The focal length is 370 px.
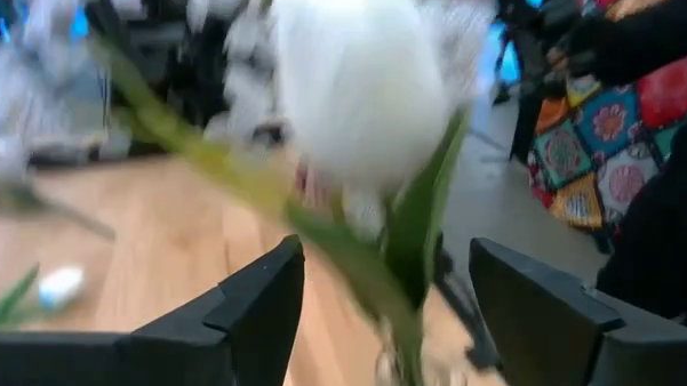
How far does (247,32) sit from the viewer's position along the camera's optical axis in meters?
0.516

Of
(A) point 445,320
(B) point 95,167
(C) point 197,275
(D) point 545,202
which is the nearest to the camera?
(A) point 445,320

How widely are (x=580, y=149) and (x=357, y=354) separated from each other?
2173mm

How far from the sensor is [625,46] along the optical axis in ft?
2.378

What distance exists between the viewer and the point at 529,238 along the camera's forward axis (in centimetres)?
199.6

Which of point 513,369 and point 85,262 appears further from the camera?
point 85,262

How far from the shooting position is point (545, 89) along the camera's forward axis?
77.8 centimetres

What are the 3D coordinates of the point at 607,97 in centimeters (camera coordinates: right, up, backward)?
(134.3, 48.5, -183.5)

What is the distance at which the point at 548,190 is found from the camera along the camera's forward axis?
91.20 inches

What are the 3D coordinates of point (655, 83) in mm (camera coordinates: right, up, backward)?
(1382, 483, -1592)

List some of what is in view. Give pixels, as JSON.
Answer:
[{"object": "green stem", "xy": [409, 351]}]

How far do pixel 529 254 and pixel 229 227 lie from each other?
5.760ft

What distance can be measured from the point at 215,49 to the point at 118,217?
0.966ft

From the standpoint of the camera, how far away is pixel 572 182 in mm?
2123

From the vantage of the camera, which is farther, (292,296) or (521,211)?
(521,211)

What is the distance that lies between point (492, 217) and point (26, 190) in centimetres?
208.8

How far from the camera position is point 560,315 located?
6.6cm

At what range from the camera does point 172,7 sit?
1.778ft
